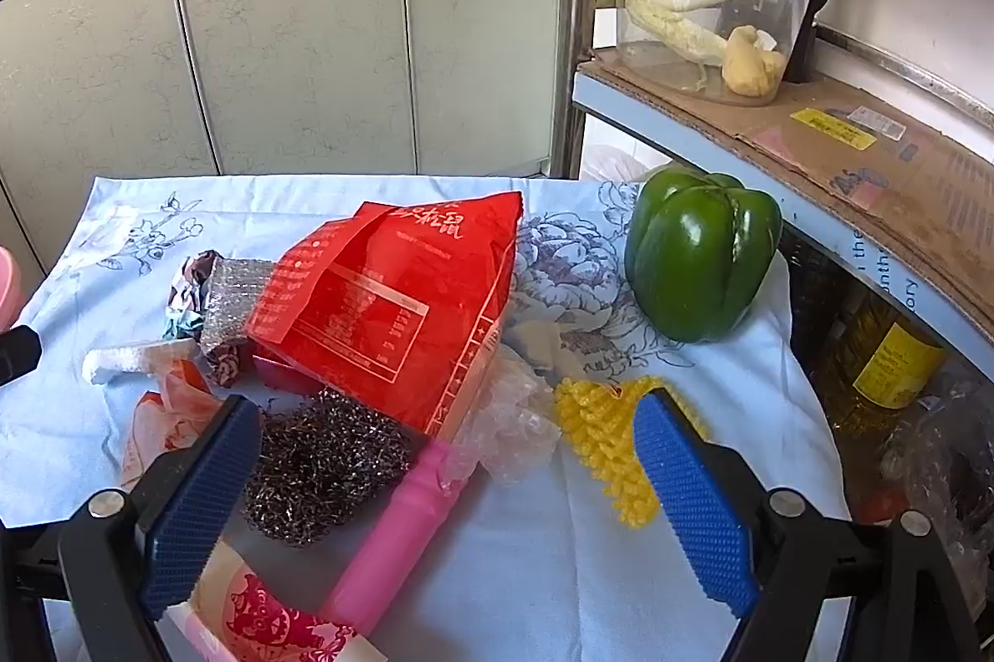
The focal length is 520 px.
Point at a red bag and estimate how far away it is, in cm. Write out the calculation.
Location: (396, 307)
Edges: (307, 236), (501, 329)
Span in pixels = √((501 - 307)² + (329 - 236)²) = 215 px
Physical span ≈ 7.6 cm
Depth = focal length × physical span / span in pixels = 520 × 7.6 / 215 = 18.4 cm
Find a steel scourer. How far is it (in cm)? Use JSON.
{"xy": [320, 465], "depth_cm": 18.4}
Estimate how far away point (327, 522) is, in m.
0.175
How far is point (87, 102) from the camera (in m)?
0.659
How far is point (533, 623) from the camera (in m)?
0.155
